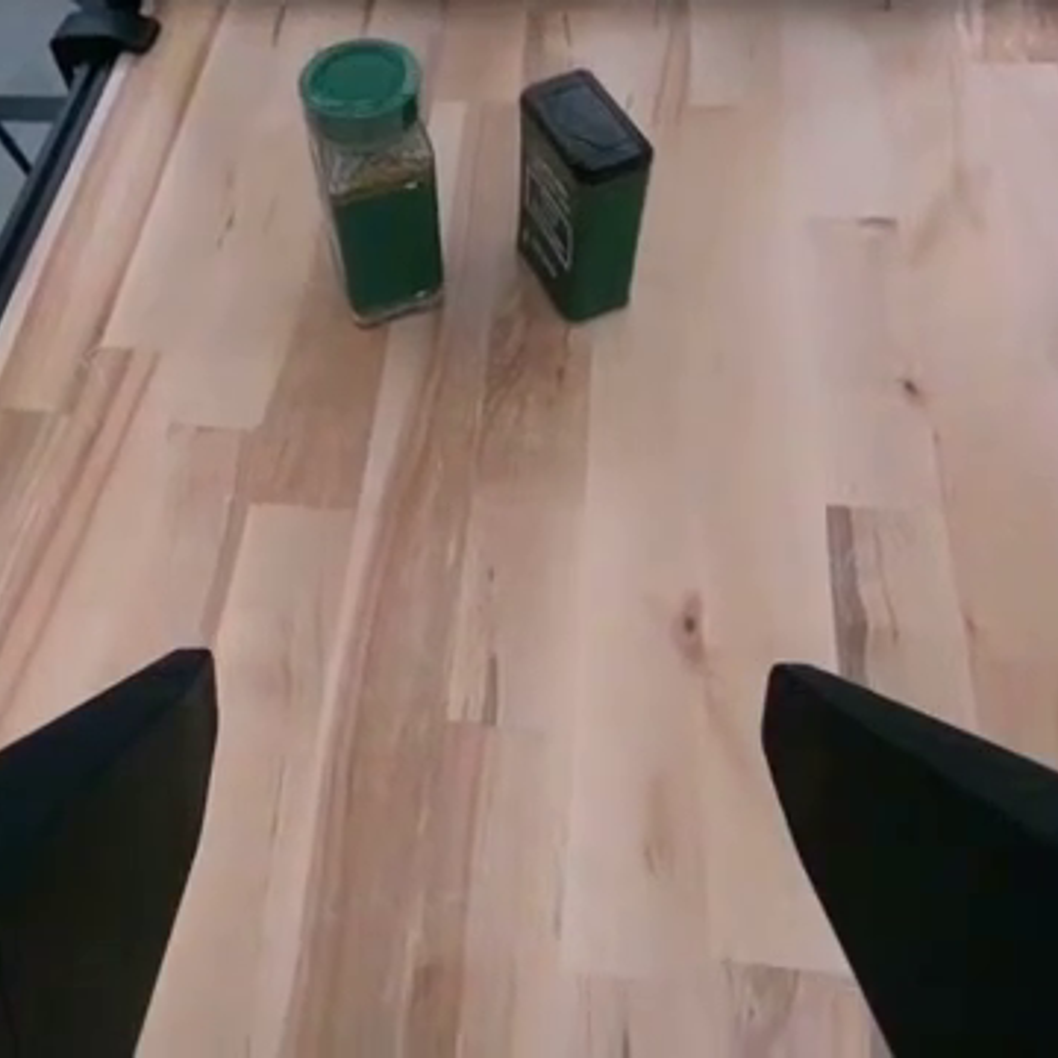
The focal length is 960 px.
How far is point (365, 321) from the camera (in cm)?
42.3
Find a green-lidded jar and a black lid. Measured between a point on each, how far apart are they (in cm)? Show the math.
Green-lidded jar: pixel (360, 83), depth ≈ 34.5 cm
Black lid: pixel (568, 104), depth ≈ 36.4 cm
Offset across the image ≈ 7.9 cm
Depth offset = 36.4 − 34.5 = 1.9 cm
Total distance = √(offset across the image² + depth offset²) = √(7.9² + 1.9²) = 8.1 cm
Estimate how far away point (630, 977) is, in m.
0.29
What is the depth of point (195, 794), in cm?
9.9
